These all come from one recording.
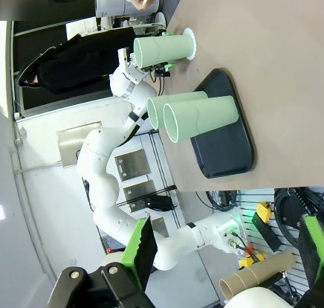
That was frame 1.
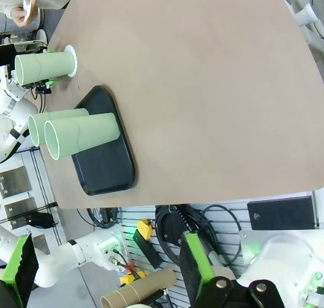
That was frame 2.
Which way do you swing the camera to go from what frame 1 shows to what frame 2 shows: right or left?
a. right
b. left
a. right
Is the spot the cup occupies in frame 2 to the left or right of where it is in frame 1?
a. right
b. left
b. left
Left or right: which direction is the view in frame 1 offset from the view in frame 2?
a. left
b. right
a. left
